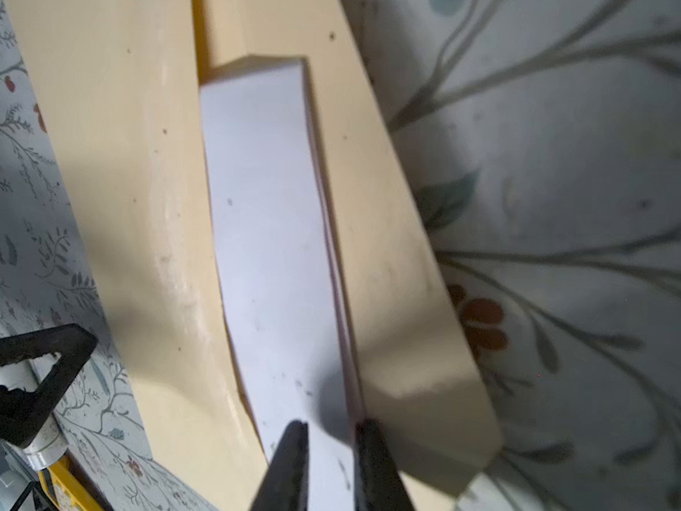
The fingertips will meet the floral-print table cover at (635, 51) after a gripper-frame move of 4 cm right, 8 cm up and 1 cm back.
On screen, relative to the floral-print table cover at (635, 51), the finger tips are lower.
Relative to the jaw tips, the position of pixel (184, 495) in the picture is lower.
